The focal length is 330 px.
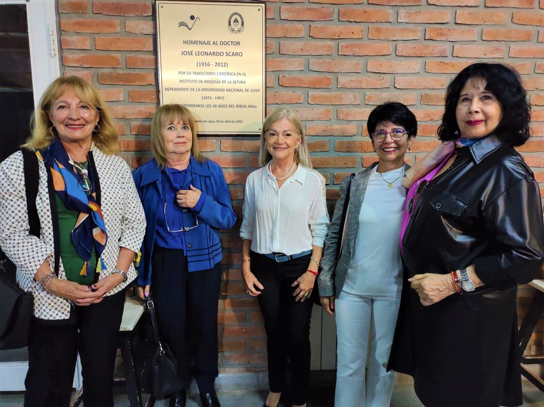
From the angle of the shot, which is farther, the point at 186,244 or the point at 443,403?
the point at 186,244

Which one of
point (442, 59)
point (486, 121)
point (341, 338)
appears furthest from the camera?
point (442, 59)

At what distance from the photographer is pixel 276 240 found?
165 centimetres

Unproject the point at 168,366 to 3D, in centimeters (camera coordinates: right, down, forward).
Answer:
(-53, 83, 167)

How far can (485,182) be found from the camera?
3.61 ft

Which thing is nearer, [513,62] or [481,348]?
[481,348]

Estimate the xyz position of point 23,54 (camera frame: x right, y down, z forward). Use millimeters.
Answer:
(-1370, -821, 1804)

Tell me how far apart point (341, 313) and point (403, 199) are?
62cm

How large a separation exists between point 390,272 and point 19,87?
2.21 metres

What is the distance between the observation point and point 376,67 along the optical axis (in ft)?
6.20

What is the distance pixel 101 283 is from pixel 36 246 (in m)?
0.28

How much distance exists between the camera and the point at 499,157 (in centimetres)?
111

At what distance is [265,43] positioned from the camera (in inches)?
72.4

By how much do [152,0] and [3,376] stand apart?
7.90 ft

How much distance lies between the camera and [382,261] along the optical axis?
1.49 metres

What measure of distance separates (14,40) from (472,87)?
2.26 metres

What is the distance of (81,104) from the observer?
55.1 inches

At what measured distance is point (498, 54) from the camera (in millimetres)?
1901

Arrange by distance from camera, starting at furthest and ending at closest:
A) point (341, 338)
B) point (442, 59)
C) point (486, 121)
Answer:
point (442, 59)
point (341, 338)
point (486, 121)

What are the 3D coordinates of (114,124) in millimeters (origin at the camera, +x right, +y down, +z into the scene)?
(-823, -413, 1713)

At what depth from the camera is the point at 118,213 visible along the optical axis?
1.47 metres

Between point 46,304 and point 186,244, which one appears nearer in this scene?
point 46,304

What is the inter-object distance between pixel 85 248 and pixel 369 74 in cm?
172
